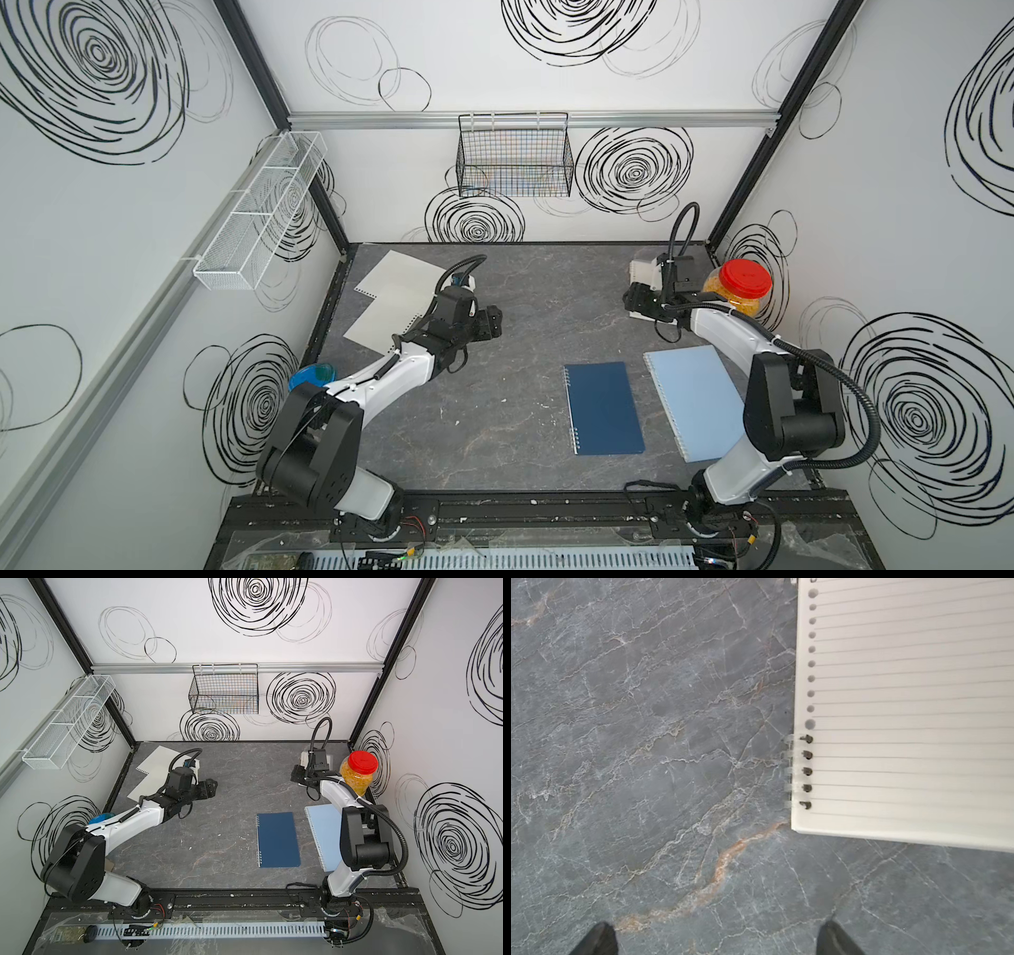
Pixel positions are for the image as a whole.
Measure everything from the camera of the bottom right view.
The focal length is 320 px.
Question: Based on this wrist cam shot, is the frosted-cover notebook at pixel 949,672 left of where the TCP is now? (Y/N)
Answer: N

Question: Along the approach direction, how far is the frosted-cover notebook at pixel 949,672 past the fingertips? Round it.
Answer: Looks like 12 cm.

